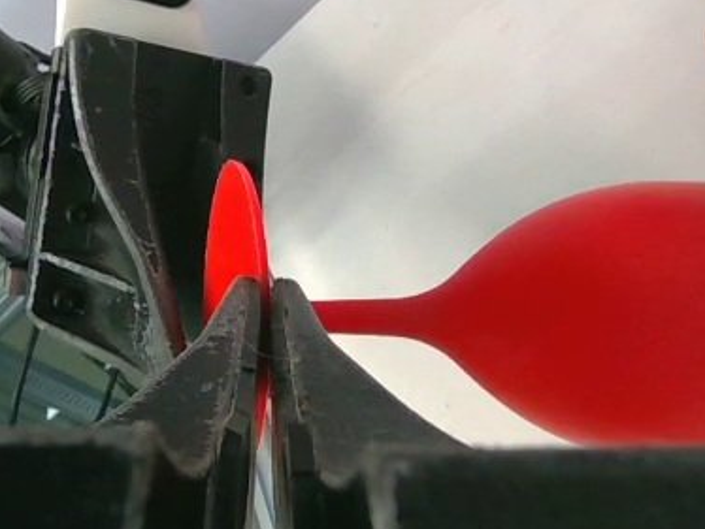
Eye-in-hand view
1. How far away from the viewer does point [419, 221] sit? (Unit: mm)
Roughly 522 millimetres from the viewpoint.
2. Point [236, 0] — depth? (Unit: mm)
801 millimetres.
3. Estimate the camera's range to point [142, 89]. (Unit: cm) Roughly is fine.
24 centimetres, roughly.
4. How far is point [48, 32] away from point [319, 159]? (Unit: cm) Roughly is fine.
roughly 36 centimetres
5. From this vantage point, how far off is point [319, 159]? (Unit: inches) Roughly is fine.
25 inches from the camera.
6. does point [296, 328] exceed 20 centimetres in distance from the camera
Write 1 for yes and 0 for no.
0
